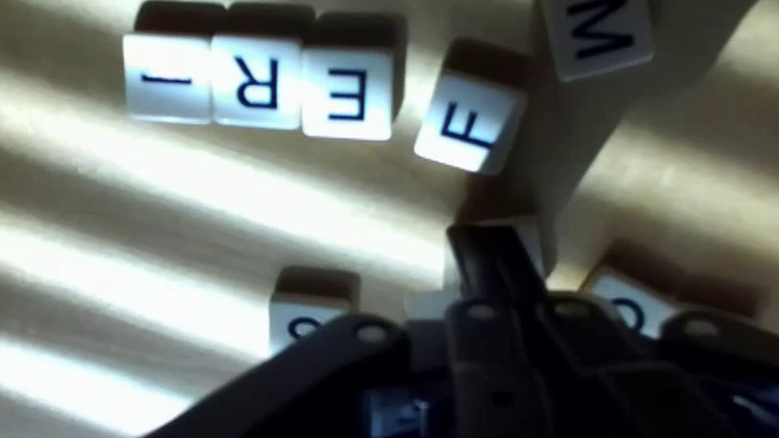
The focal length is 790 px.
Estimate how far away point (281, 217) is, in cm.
17.7
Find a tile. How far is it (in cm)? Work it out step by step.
Position in the image: (594, 5)
Endpoints: (548, 35), (649, 12)
Size in the image = √((649 − 548)² + (35 − 12)²) = 104 px
True size ≈ 1.9 cm
Depth = focal length × true size ÷ size in the image = 790 × 1.9 ÷ 104 = 14.4 cm
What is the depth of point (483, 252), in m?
0.154
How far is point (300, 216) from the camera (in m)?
0.176
